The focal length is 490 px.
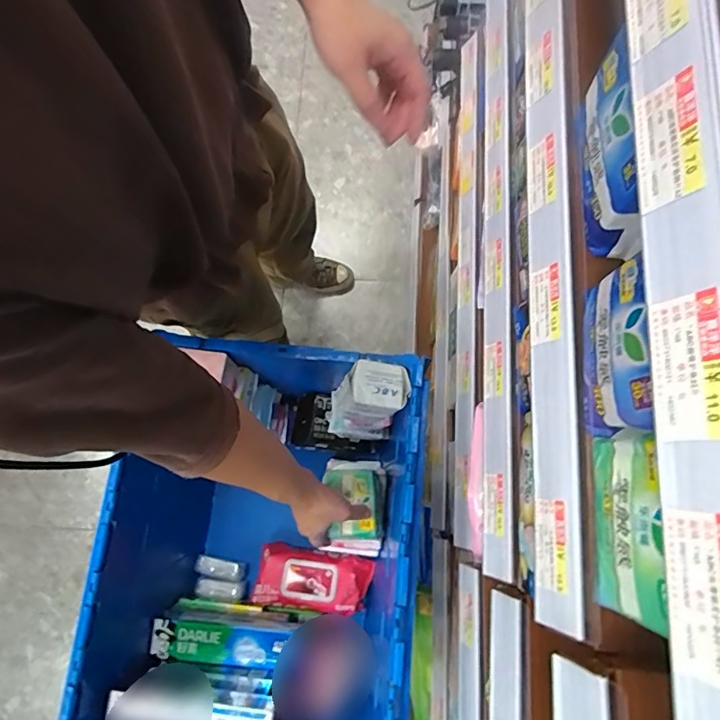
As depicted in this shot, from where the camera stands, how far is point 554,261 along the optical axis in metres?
0.40

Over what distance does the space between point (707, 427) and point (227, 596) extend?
3.002 ft

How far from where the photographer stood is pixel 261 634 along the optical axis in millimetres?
791

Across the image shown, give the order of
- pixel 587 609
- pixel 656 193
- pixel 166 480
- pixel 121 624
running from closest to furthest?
pixel 656 193, pixel 587 609, pixel 121 624, pixel 166 480

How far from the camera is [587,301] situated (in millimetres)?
362

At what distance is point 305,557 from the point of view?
0.92 meters

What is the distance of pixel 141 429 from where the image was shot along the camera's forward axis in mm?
390

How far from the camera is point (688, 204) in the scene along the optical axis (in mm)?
222

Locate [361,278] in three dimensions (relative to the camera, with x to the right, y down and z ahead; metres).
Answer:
(0.006, -0.278, 1.679)

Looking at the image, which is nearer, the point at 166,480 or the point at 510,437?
the point at 510,437

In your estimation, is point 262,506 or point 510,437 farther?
point 262,506

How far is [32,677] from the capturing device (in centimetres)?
142.8

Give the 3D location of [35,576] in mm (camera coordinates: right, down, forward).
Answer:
(-977, 653, 1477)

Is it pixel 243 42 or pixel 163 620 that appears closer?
pixel 243 42

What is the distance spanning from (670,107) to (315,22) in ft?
1.05

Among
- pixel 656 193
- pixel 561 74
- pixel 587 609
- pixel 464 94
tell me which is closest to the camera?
pixel 656 193

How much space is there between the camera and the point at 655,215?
0.775 ft

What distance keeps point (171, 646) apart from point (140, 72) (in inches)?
32.08

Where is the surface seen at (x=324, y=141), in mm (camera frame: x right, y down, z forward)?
(-132, -811, 1829)

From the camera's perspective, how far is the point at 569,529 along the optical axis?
351 millimetres

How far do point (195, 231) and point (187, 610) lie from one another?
0.67 metres

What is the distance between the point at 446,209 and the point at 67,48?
99.2 cm

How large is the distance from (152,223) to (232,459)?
0.832 ft
